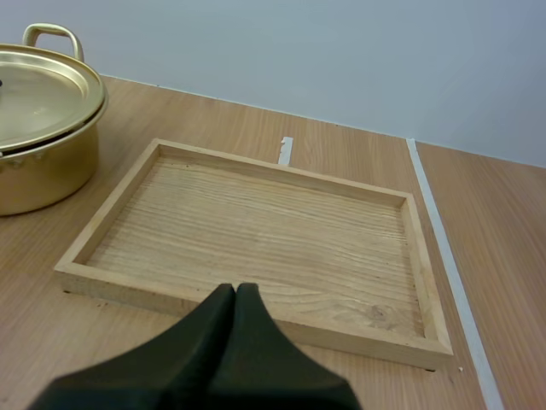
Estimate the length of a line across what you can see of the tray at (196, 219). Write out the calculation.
Actual size ≈ 26.1 cm
Opposite edges: (98, 211), (435, 285)
Apparent size = sqrt((435 - 98)^2 + (285 - 211)^2) = 345 px
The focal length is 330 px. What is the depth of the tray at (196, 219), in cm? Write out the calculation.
Depth = focal length * actual size / apparent size = 330 * 26.1 / 345 = 25.0 cm
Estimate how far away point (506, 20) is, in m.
0.345
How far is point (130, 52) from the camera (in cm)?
42.1
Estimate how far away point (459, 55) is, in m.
0.373
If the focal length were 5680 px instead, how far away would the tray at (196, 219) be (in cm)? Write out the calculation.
Depth = focal length * actual size / apparent size = 5680 * 26.1 / 345 = 429.7 cm
